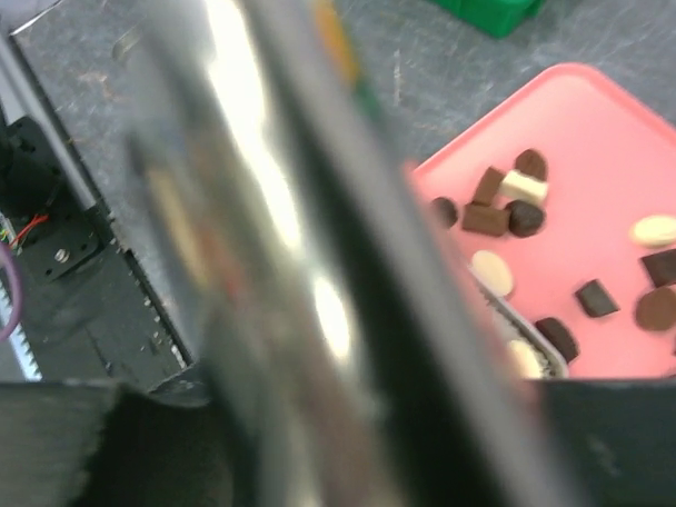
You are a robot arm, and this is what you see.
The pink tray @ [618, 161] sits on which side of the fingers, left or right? Right
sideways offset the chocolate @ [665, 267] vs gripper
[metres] Right by 0.260 m
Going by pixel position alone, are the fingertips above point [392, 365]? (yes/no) Yes
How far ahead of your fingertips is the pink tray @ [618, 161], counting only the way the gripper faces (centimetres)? Approx. 21.3 cm
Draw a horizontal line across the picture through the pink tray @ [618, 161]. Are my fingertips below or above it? Below
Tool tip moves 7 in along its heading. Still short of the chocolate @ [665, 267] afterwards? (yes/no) No
